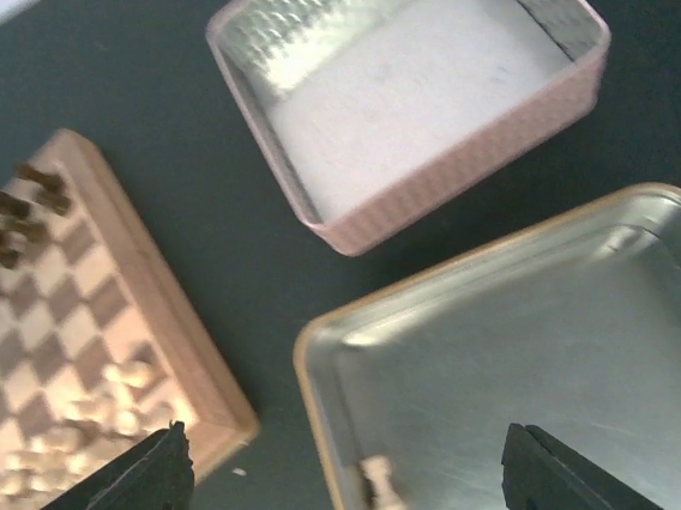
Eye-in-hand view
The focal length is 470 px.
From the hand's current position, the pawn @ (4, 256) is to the left.
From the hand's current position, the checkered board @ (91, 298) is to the left.
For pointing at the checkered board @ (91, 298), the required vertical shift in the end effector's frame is down.
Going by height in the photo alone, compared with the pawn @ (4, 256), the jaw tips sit lower.
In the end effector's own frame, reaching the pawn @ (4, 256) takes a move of 25.4 cm to the left, 5.9 cm down and 24.7 cm forward.
